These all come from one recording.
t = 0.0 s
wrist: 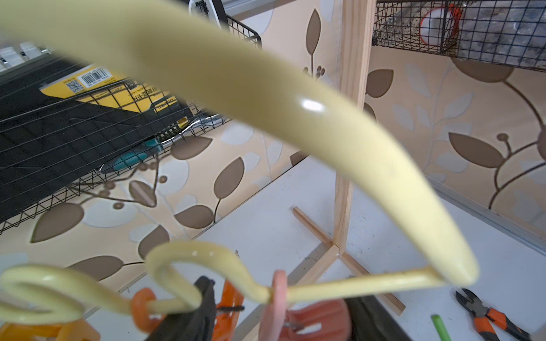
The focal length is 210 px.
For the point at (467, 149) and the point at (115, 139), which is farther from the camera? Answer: the point at (467, 149)
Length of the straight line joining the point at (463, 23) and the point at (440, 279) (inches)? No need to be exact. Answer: ~13 inches
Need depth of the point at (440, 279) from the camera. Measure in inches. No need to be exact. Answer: ~3 inches
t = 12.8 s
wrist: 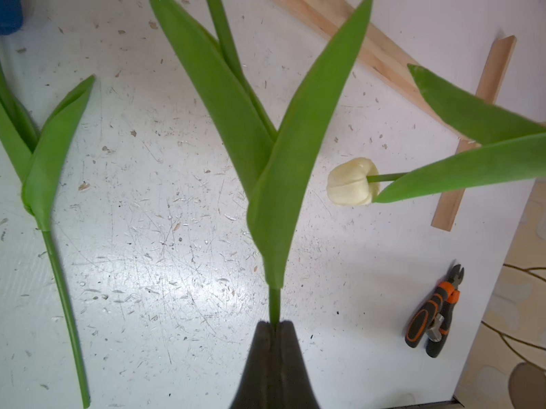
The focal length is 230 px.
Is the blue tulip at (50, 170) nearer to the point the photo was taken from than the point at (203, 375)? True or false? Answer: true
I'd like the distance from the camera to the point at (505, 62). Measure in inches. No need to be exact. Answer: ~13 inches
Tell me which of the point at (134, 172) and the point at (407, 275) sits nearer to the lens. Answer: the point at (134, 172)
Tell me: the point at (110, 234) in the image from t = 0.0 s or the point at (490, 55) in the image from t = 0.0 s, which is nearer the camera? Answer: the point at (490, 55) in the image from t = 0.0 s
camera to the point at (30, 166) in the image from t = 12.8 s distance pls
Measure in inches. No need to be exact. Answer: ~6 inches
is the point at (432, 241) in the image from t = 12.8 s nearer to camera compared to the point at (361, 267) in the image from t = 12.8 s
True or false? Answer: false
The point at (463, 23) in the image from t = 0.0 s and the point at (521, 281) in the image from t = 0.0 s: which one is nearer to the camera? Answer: the point at (463, 23) in the image from t = 0.0 s
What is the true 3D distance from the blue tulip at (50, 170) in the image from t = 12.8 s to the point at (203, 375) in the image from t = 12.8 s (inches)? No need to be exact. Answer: ~9 inches
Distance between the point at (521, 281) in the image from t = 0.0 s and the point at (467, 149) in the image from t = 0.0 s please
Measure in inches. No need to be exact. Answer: ~10 inches
